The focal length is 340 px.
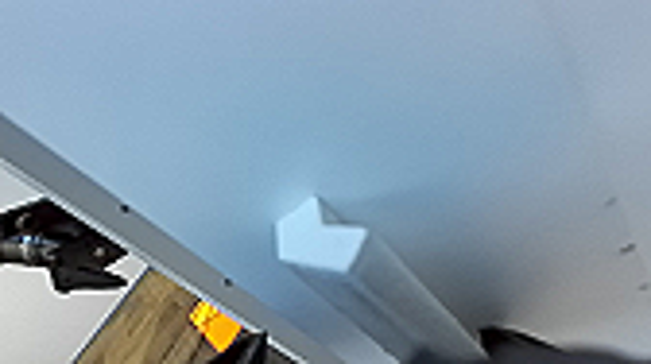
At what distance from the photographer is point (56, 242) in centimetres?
39.3

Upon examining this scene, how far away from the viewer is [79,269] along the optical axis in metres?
0.386

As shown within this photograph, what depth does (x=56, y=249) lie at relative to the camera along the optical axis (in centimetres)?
38.8

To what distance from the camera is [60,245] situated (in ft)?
1.281

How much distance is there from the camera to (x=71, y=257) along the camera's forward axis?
0.393 meters
